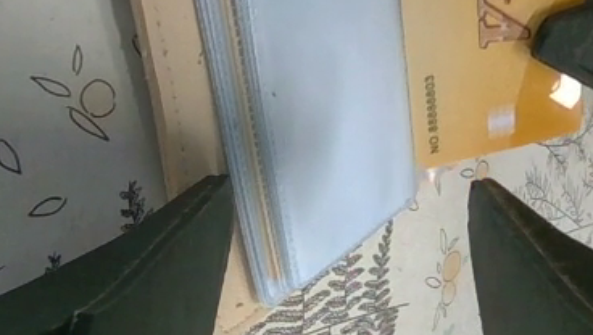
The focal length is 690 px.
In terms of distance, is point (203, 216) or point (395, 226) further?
point (395, 226)

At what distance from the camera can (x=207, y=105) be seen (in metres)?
0.144

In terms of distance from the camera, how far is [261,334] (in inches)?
7.03

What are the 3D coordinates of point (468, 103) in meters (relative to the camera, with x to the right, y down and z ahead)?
(0.049, -0.018, 0.192)

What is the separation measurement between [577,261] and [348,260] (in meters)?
0.110

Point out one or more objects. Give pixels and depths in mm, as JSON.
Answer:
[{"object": "gold credit card", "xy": [490, 16], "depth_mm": 179}, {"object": "card holder", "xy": [153, 29], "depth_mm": 133}]

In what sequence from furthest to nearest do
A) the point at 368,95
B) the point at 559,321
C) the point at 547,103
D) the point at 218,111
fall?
the point at 547,103 → the point at 368,95 → the point at 218,111 → the point at 559,321

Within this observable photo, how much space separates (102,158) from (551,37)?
12.0cm

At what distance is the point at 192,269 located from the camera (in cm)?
11.8

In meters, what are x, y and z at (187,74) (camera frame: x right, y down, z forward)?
(-0.021, -0.019, 0.140)

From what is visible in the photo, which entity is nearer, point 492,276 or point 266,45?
point 492,276

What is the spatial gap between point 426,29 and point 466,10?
0.012m

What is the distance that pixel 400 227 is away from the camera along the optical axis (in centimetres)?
21.9

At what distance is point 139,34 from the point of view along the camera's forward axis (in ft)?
0.440

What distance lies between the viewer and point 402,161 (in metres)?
0.190

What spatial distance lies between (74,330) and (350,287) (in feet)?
0.448

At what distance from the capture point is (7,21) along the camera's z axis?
11.8 cm

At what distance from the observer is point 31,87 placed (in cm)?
12.3
